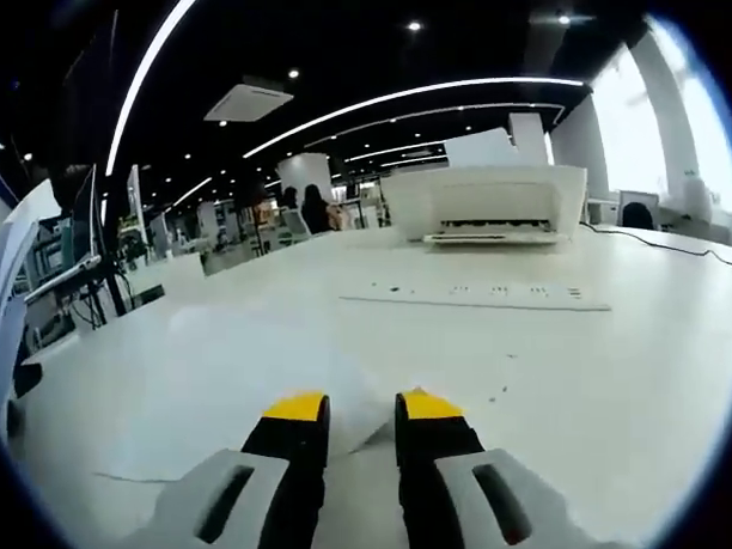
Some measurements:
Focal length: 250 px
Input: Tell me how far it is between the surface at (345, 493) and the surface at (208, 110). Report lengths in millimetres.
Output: about 3753 millimeters
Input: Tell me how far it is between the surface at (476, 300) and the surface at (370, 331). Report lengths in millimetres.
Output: about 106 millimeters
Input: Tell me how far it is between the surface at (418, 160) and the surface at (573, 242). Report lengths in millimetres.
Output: about 5212 millimeters
